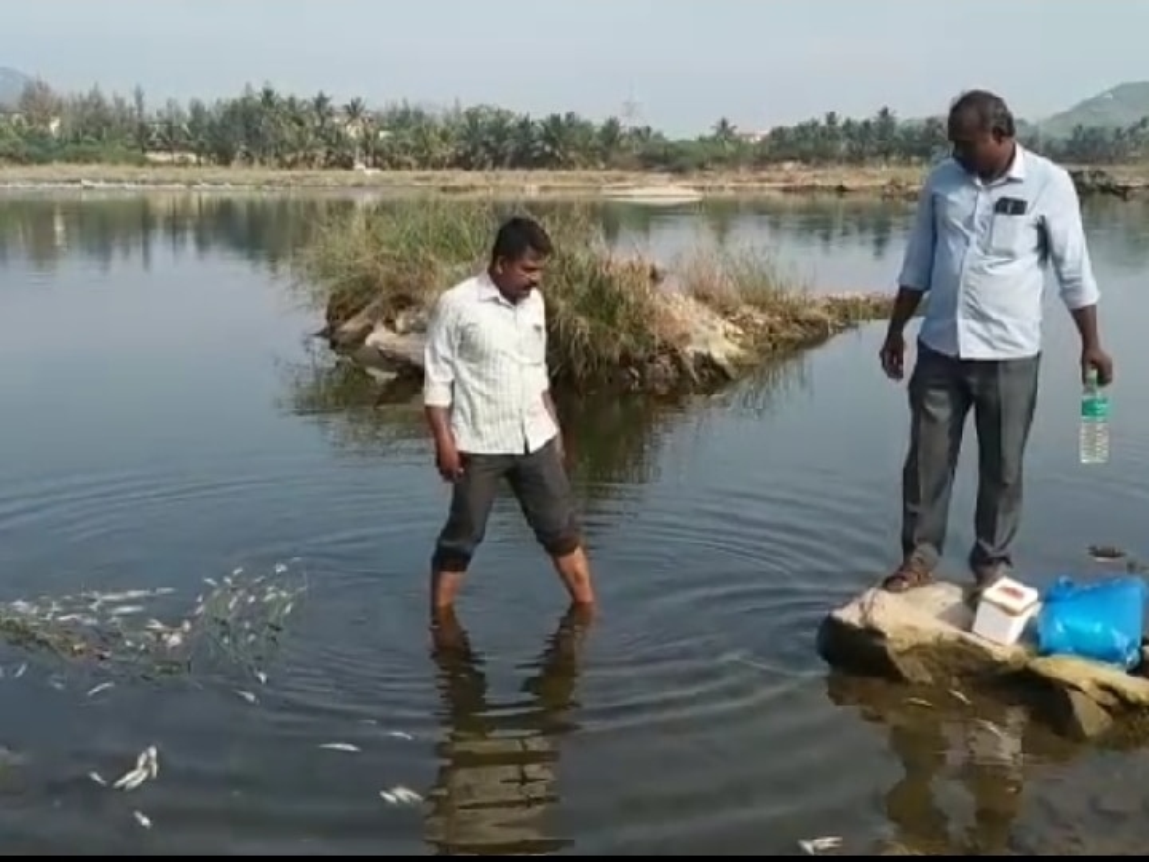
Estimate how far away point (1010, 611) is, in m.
6.039
